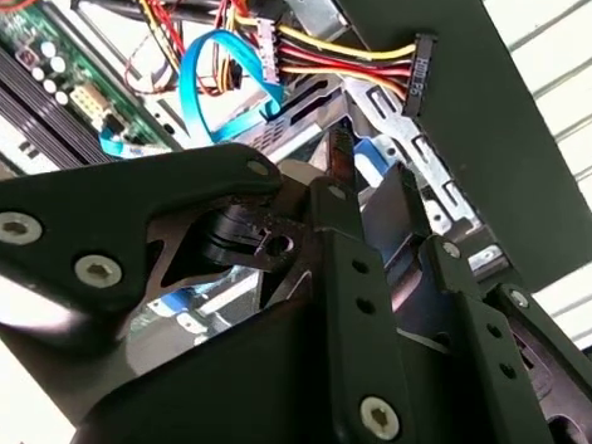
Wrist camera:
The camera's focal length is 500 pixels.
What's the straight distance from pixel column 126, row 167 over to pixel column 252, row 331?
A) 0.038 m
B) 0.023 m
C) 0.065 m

A

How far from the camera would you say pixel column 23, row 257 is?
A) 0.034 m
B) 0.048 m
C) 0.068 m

C

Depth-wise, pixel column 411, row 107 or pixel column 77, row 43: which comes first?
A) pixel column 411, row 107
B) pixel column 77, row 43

A

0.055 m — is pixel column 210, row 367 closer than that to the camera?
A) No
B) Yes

A

